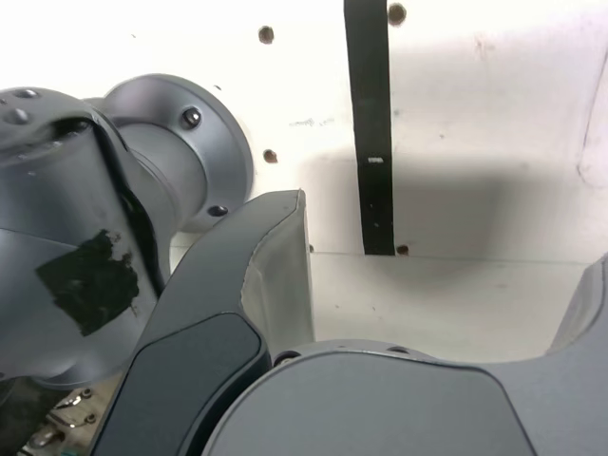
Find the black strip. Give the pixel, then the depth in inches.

(x=370, y=123), 7.9 inches

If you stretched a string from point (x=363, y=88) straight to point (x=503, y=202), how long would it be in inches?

4.0 inches

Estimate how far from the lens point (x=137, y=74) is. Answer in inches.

8.5 inches

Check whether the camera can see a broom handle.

No

